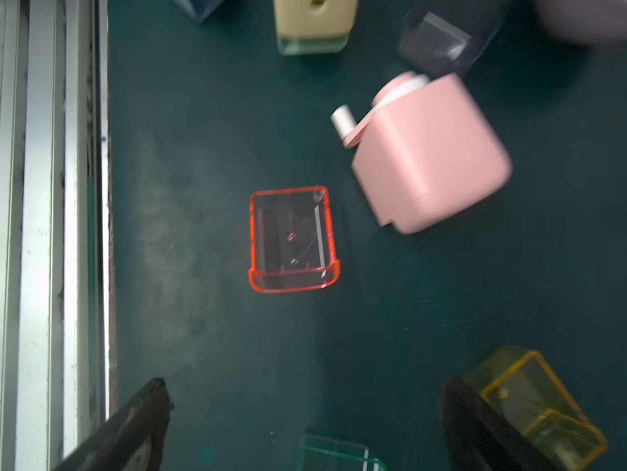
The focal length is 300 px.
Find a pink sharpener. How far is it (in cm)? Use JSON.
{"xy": [433, 158], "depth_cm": 16.6}
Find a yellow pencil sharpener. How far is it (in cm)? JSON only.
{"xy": [514, 380], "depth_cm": 21.1}
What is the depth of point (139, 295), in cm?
21.7
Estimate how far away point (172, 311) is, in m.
0.215
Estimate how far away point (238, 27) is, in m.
0.266
